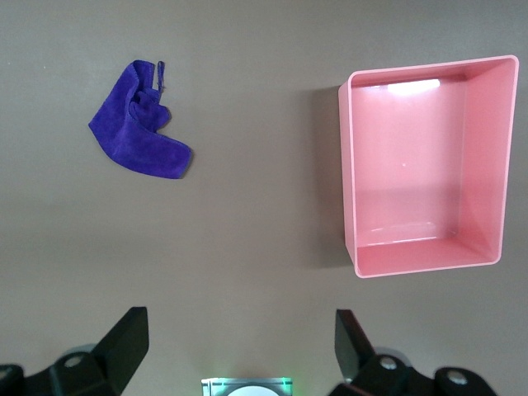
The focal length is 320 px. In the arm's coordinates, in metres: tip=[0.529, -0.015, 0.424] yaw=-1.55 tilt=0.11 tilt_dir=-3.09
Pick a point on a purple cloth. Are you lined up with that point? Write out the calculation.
Purple cloth: pixel (130, 115)
Where the gripper would land: (256, 179)
Gap right in the picture ≈ -0.201 m
Gap up in the picture ≈ 0.113 m
Picture right, in the arm's axes = (cos(yaw), sin(yaw)) = (cos(-1.55), sin(-1.55)) = (0.021, -1.000)
Picture up, in the arm's axes = (-sin(yaw), cos(yaw)) = (1.000, 0.021)
Move = gap right × picture right + gap up × picture up = -0.201 × (0.021, -1.000) + 0.113 × (1.000, 0.021) = (0.109, 0.203) m
New position = tip + move = (0.529, -0.015) + (0.109, 0.203) = (0.638, 0.188) m
Length of the move = √(0.109² + 0.203²) = 0.230 m
Lined up (within 0.02 m)? 0.230 ≥ 0.02, so no
